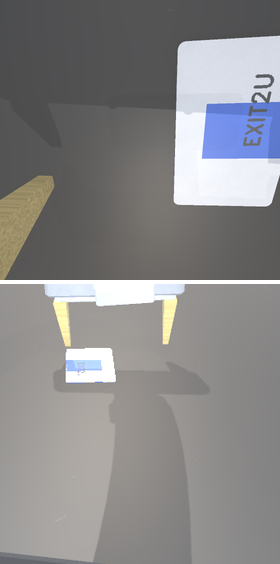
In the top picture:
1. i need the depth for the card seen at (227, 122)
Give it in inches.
around 3.6 in
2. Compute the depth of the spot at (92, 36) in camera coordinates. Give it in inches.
around 3.2 in
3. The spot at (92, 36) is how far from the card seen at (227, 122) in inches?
around 2.8 in
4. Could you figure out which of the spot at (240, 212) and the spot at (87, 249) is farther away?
the spot at (87, 249)
